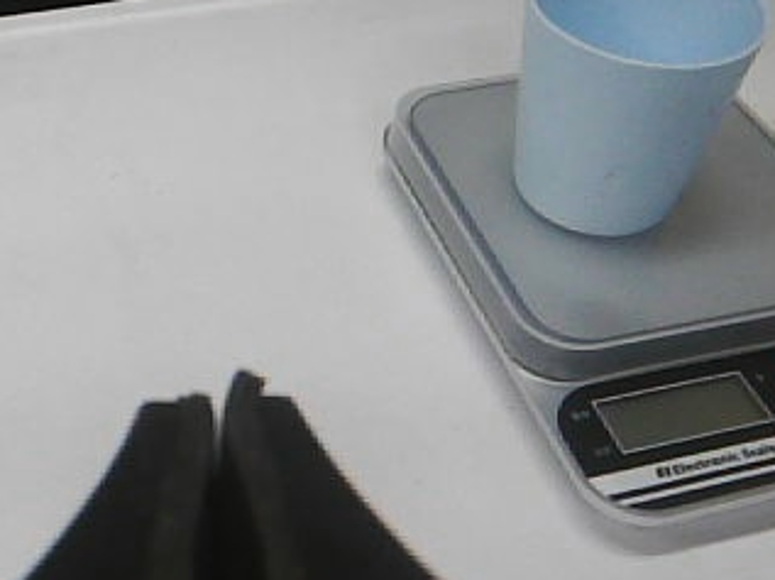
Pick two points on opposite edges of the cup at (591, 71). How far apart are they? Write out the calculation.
Real size ≈ 6.7 cm
Edge pixels: (524, 37), (712, 132)
Apparent size = √((712 − 524)² + (132 − 37)²) = 211 px
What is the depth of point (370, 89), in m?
0.556
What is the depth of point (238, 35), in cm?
58.8
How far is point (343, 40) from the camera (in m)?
0.586
